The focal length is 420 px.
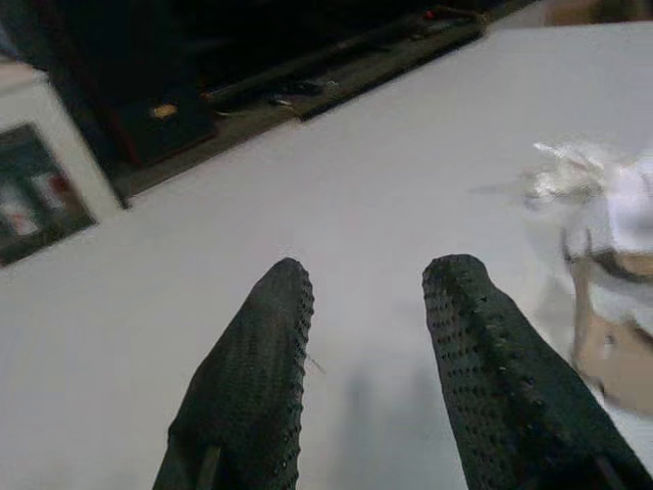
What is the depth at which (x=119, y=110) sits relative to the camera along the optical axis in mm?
888

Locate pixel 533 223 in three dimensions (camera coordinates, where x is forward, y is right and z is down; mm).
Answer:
(358, 176, -19)

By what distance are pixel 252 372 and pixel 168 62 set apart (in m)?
0.990

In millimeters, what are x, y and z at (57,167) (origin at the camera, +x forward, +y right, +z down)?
(865, -568, -161)

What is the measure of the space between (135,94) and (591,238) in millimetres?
905

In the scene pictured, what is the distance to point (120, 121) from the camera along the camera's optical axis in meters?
0.893

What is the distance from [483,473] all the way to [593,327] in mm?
237

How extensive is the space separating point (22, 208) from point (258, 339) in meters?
1.014

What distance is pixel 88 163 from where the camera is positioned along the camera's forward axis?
2.876 feet

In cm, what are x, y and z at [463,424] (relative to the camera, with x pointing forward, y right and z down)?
(7.6, 2.5, 3.3)

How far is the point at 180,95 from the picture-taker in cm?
92.3

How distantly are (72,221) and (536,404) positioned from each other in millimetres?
1029

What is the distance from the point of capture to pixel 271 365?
0.065m

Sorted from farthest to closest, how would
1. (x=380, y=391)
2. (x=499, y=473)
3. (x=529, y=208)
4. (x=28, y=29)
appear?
(x=28, y=29)
(x=529, y=208)
(x=380, y=391)
(x=499, y=473)

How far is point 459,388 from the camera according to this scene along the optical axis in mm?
78

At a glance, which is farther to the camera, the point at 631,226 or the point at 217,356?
the point at 631,226

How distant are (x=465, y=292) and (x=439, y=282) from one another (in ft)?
0.045

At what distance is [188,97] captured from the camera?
0.932m

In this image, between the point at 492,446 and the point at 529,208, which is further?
the point at 529,208

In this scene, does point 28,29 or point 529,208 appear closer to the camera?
point 529,208

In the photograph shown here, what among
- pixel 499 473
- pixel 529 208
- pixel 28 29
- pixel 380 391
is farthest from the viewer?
pixel 28 29

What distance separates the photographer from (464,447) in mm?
76

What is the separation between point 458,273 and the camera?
0.087 metres
